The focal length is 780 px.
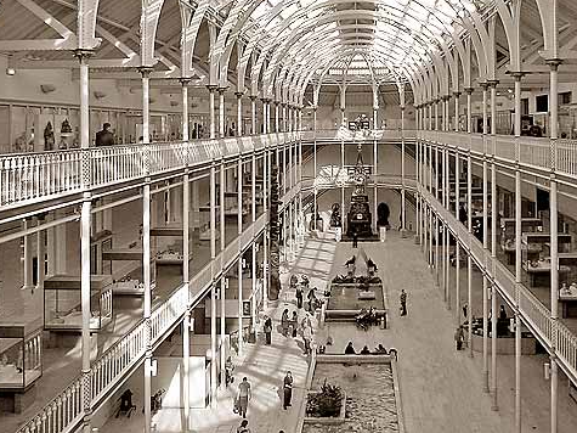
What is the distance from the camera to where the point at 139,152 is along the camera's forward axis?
18.6 metres

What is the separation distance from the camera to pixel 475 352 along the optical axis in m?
30.9

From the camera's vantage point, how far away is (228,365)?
95.2 ft

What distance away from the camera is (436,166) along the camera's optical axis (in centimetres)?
4400

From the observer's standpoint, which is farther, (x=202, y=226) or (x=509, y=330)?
(x=202, y=226)

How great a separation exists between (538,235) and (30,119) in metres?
17.9

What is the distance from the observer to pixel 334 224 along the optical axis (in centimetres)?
6401

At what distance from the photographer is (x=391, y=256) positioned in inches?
2041

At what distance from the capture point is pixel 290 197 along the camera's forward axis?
51261 mm

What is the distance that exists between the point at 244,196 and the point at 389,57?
25105mm

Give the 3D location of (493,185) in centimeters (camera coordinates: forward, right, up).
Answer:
(2508, 666, 100)

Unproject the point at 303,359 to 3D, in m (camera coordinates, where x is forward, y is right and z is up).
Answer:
(31.59, 0.61, -5.77)

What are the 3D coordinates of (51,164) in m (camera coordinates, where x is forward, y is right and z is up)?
(13.71, -4.04, 0.88)

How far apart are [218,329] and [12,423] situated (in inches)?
651

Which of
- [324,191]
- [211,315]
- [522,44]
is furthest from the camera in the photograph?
[324,191]

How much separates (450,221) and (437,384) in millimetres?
10719

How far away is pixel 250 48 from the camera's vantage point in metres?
35.6

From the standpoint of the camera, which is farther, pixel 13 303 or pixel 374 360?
pixel 374 360

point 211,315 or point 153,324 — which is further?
point 211,315

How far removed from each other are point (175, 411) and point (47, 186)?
46.3 feet

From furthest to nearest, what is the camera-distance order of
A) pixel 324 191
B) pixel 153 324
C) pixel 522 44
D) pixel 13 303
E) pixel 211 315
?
pixel 324 191 > pixel 522 44 > pixel 211 315 > pixel 13 303 > pixel 153 324

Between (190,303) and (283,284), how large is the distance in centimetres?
2128

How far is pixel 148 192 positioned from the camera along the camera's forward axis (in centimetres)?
1857
